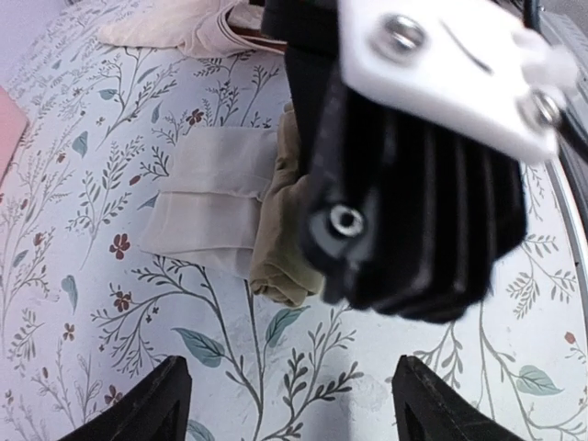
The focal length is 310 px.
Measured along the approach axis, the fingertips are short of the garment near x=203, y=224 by 3.6 in.
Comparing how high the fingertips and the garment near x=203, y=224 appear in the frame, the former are lower.
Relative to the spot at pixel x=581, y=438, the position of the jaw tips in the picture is higher.
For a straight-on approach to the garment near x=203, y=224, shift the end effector 2.0 in to the left and 0.3 in up.
